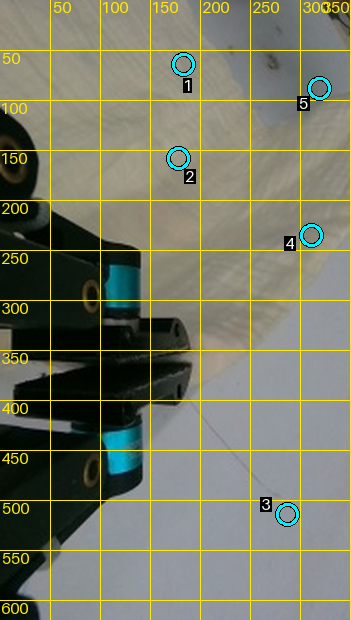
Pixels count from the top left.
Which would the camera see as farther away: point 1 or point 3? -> Looks like point 1.
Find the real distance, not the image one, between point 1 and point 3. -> About 31.3 centimetres.
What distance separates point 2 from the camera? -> I'd estimate 26.2 centimetres.
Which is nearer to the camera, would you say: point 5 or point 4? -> Point 4.
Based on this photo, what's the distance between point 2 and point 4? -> 10.8 centimetres or so.
